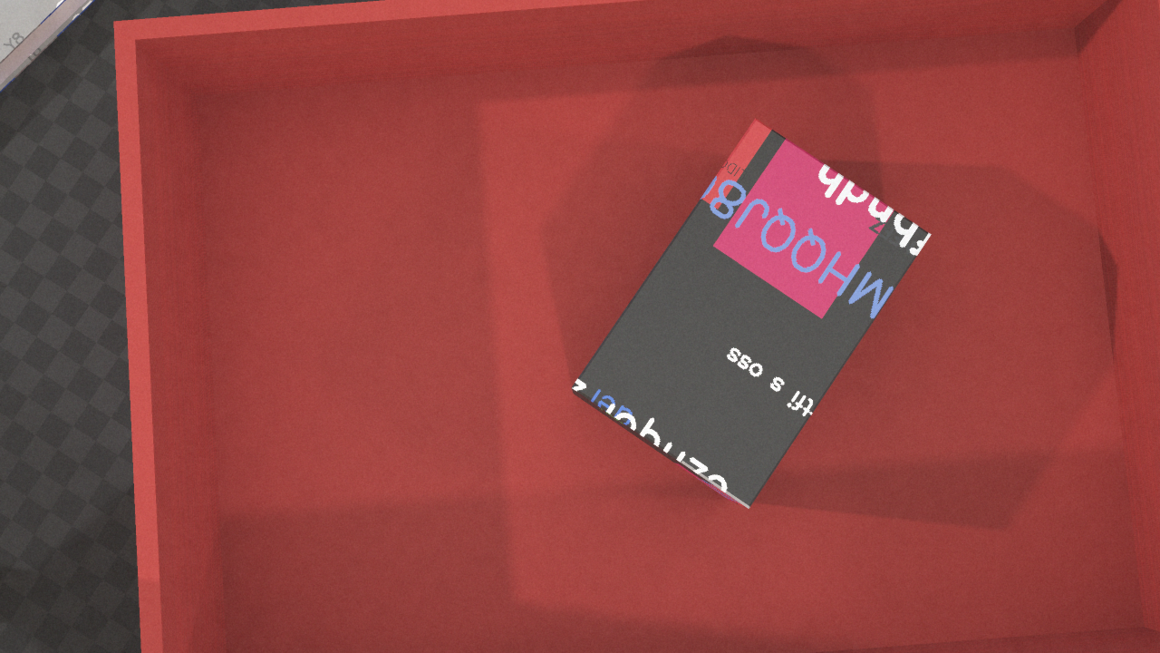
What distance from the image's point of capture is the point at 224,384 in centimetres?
50.0

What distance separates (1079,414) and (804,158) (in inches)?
6.43

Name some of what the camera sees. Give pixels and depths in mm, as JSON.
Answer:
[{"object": "box", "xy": [750, 314], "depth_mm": 439}]

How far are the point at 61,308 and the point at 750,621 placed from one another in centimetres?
30.9

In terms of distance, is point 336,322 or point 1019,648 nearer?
point 1019,648

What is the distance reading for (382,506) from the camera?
19.49 inches

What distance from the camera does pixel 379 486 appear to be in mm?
496

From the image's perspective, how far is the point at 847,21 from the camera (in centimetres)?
48.0

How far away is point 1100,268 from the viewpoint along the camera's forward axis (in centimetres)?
50.2

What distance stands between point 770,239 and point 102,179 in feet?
0.911

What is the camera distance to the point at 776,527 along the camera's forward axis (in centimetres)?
49.3

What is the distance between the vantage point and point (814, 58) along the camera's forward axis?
511 mm

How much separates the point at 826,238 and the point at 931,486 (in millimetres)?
122

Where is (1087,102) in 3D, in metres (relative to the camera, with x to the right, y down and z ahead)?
(0.208, -0.092, 0.503)

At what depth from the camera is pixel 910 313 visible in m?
0.501

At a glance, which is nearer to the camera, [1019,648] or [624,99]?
[1019,648]

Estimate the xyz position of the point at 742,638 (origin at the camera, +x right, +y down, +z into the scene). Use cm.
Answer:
(6.5, 12.4, 48.9)

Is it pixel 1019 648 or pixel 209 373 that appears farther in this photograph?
pixel 209 373
